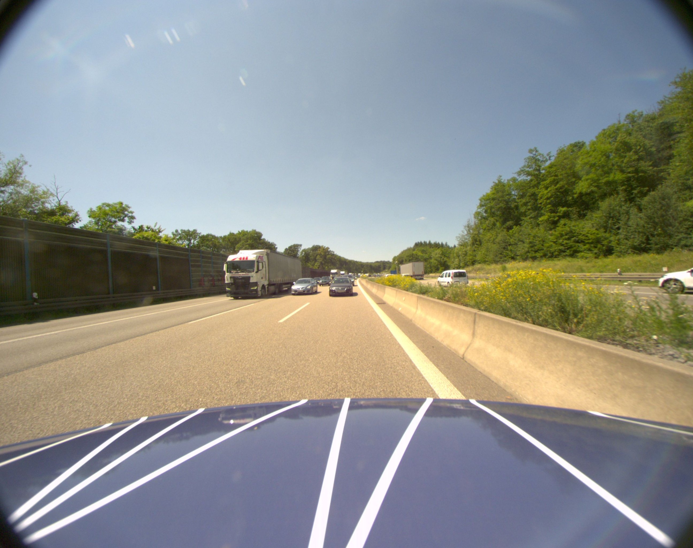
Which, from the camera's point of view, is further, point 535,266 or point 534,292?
point 535,266

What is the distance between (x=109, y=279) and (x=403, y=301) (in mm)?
18778

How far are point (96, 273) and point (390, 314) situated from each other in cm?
1802

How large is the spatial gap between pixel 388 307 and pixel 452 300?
581 cm

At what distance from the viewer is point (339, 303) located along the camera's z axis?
1424cm

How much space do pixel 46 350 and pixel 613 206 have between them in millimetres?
43967

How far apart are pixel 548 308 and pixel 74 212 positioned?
32.3 m

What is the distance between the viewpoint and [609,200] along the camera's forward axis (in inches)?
1086

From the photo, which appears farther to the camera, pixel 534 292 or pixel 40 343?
pixel 40 343

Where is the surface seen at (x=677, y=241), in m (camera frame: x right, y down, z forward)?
(28.88, -3.05, 21.31)

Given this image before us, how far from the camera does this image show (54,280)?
12.9 m

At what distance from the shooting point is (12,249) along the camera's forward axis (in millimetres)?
11322

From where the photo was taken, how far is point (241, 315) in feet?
37.0

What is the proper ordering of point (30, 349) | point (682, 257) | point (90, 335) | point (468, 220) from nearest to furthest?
1. point (30, 349)
2. point (90, 335)
3. point (682, 257)
4. point (468, 220)

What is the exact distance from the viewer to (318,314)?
418 inches

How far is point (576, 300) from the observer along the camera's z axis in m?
3.23

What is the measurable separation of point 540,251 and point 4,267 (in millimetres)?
51031

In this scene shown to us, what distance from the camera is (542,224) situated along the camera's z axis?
3819 cm

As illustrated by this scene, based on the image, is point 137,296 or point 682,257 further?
point 682,257

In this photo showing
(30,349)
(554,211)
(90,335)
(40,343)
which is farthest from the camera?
(554,211)

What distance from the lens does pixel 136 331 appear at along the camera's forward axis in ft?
27.6

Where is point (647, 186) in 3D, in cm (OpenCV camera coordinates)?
(3875, -1158, 3143)

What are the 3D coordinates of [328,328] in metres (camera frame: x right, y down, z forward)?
(-0.62, 1.65, 7.79)
